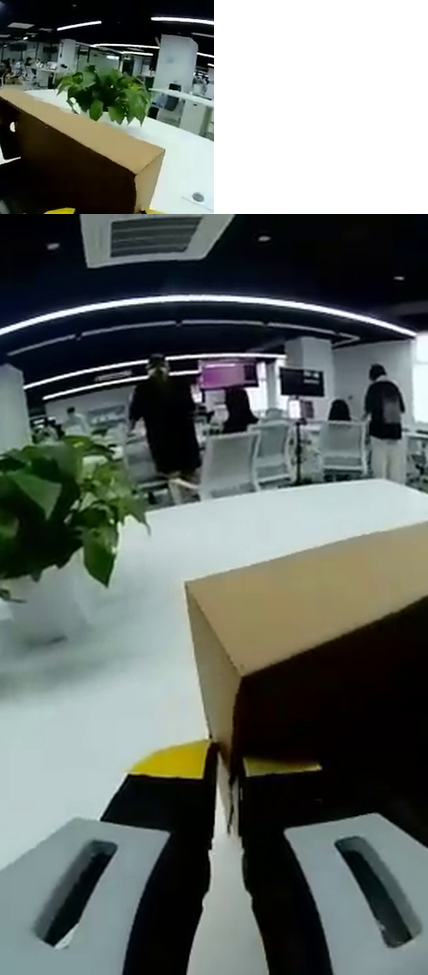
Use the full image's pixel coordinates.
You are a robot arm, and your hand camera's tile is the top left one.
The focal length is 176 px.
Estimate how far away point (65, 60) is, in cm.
565.0
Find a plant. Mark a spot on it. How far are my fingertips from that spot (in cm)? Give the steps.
Where the fingertips would meet: pixel (122, 199), depth: about 12.8 cm
Plant: pixel (102, 93), depth: about 59.7 cm
Forward = object depth - fingertip depth = 59.7 - 12.8 = 46.9 cm
Right of the fingertips: about -3.1 cm
Down from the fingertips: about -17.3 cm
Total distance = sqrt(forward^2 + right^2 + down^2) = sqrt(46.9^2 + (-3.1)^2 + (-17.3)^2) = 50.1 cm
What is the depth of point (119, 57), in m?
5.580
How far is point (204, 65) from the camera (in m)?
5.439
